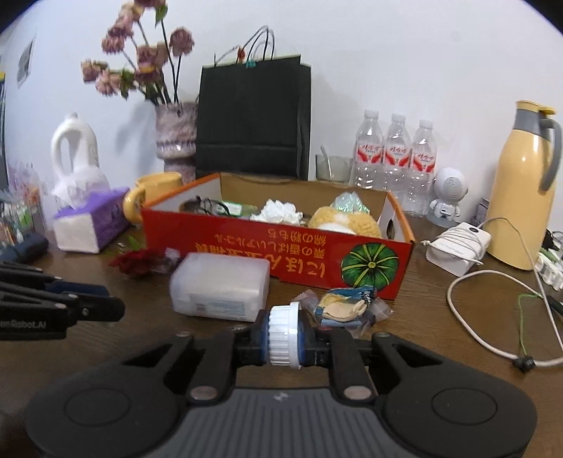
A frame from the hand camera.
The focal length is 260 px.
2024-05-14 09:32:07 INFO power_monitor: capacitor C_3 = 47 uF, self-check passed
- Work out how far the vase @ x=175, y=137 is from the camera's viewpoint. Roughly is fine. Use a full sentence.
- The vase @ x=175, y=137 lies at roughly 56 centimeters from the camera.
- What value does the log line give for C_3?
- 47 uF
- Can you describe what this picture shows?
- A black gripper holds a small white piece in front of a cluttered table with a red box of assorted items, a black shopping bag, flowers in a vase, clear bottles and a yellow thermos.
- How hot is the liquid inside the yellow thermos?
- The photo can't show the temperature of anything inside the thermos.
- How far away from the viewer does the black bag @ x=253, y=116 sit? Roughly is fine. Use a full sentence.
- Measured from the camera, the black bag @ x=253, y=116 is 50 centimeters away.
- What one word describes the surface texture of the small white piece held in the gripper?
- Ribbed
